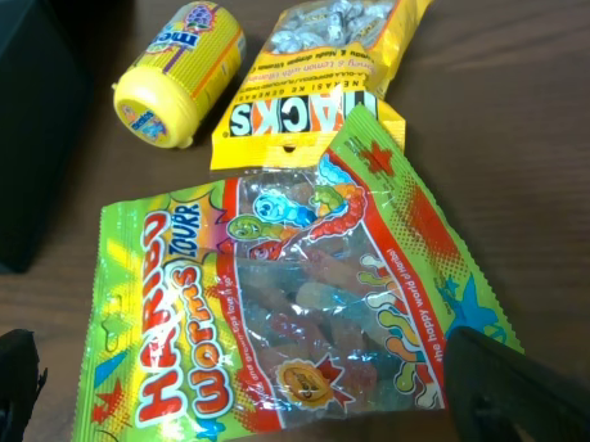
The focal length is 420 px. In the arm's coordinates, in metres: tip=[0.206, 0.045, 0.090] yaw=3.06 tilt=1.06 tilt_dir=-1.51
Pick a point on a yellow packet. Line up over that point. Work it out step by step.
Yellow packet: at (324, 68)
Where the gripper would land: (286, 422)
Error right in the picture ≈ 0.036 m
Error up in the picture ≈ 0.174 m
Picture right, in the arm's axes = (cos(yaw), sin(yaw)) = (cos(3.06), sin(3.06)) = (-0.997, 0.082)
Picture up, in the arm's axes = (-sin(yaw), cos(yaw)) = (-0.082, -0.997)
Move = error right × picture right + error up × picture up = 0.036 × (-0.997, 0.082) + 0.174 × (-0.082, -0.997) = (-0.050, -0.171) m
Goal = tip + move = (0.206, 0.045) + (-0.050, -0.171) = (0.156, -0.126) m
Length of the move = √((-0.050)² + (-0.171)²) = 0.178 m
Lined up before moving (within 0.02 m)? 0.178 ≥ 0.02, so no
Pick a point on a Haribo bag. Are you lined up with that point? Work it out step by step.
Haribo bag: at (291, 282)
Where the gripper would land: (286, 422)
Error right in the picture ≈ 0.006 m
Error up in the picture ≈ 0.057 m
Picture right, in the arm's axes = (cos(yaw), sin(yaw)) = (cos(3.06), sin(3.06)) = (-0.997, 0.082)
Picture up, in the arm's axes = (-sin(yaw), cos(yaw)) = (-0.082, -0.997)
Move = error right × picture right + error up × picture up = 0.006 × (-0.997, 0.082) + 0.057 × (-0.082, -0.997) = (-0.011, -0.056) m
Goal = tip + move = (0.206, 0.045) + (-0.011, -0.056) = (0.195, -0.011) m
Length of the move = √((-0.011)² + (-0.056)²) = 0.057 m
Lined up (within 0.02 m)? 0.057 ≥ 0.02, so no
